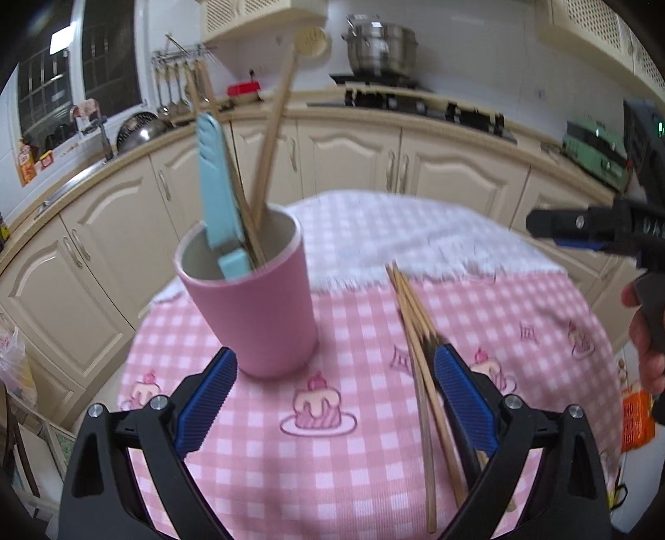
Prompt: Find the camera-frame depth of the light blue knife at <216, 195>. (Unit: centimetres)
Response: The camera is 15.2 cm from the light blue knife at <216, 195>.

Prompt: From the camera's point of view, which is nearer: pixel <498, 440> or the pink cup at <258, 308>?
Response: That's pixel <498, 440>.

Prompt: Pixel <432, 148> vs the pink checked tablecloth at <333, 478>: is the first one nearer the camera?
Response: nope

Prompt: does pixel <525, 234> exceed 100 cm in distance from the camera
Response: nope

